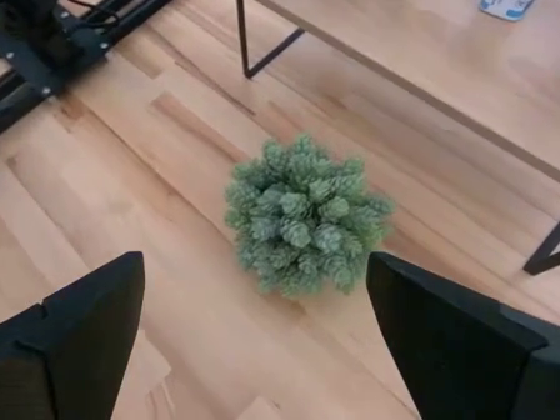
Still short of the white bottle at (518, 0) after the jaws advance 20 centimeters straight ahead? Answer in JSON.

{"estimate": true}

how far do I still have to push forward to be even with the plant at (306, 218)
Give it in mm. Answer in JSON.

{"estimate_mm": 218}

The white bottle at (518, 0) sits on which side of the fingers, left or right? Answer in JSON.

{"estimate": "right"}

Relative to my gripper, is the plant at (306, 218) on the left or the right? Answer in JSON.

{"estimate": "right"}

